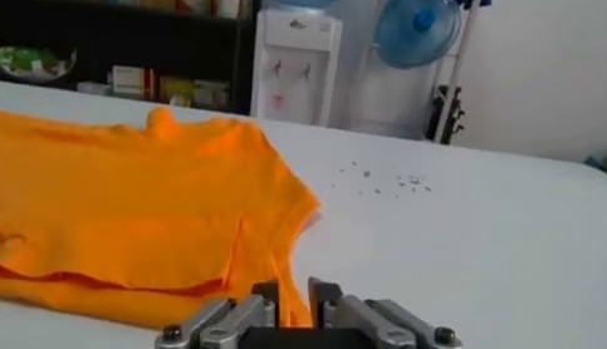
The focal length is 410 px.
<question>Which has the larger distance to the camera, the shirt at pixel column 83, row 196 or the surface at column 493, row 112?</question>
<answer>The surface at column 493, row 112</answer>
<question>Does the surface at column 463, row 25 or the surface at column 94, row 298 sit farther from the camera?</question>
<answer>The surface at column 463, row 25</answer>
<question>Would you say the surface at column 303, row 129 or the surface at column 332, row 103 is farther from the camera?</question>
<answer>The surface at column 332, row 103</answer>
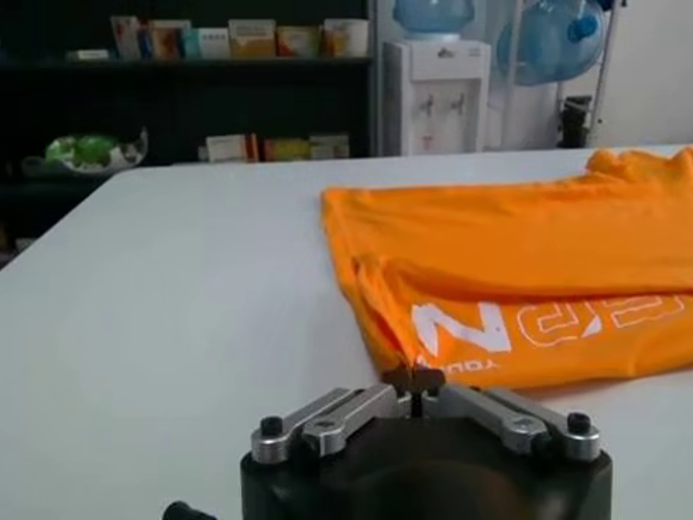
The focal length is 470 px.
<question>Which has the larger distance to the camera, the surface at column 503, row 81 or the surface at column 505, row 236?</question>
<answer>The surface at column 503, row 81</answer>
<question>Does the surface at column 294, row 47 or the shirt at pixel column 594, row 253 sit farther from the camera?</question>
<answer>The surface at column 294, row 47</answer>
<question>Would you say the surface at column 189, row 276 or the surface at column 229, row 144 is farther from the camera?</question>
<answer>The surface at column 229, row 144</answer>
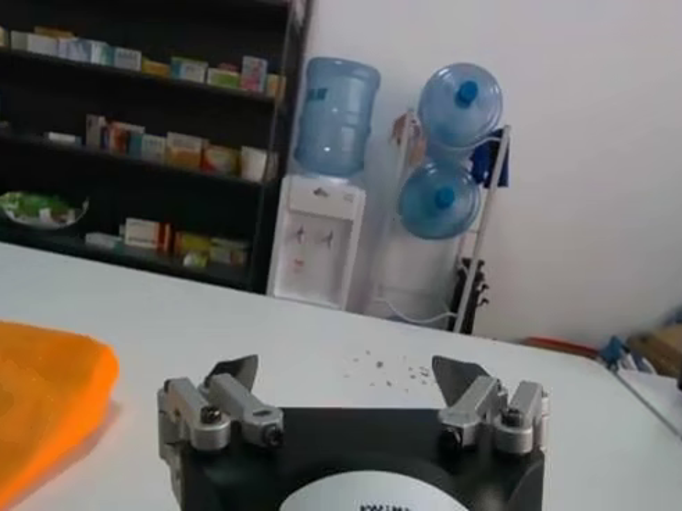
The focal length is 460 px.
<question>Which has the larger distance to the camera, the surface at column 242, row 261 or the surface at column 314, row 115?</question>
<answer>The surface at column 242, row 261</answer>
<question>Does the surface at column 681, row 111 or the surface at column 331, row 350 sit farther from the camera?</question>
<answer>The surface at column 681, row 111</answer>
